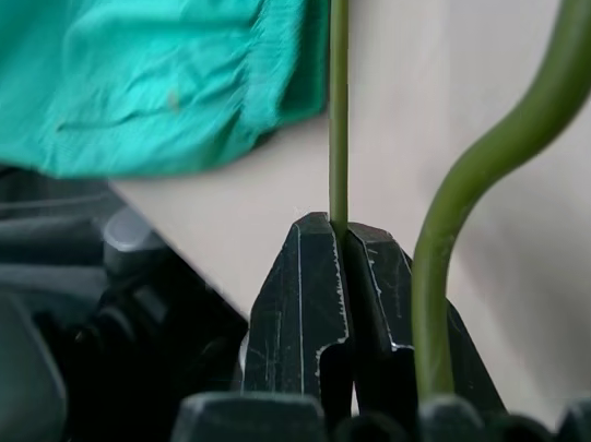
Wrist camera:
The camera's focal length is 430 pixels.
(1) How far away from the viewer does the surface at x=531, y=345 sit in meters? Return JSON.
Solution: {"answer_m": 0.125}
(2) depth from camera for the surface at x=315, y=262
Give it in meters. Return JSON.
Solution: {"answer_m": 0.070}
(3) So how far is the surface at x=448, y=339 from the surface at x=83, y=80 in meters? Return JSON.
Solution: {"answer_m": 0.274}
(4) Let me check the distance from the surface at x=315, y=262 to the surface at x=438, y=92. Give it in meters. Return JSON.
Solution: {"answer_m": 0.093}
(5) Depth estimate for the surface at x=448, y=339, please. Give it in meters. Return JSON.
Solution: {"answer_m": 0.060}
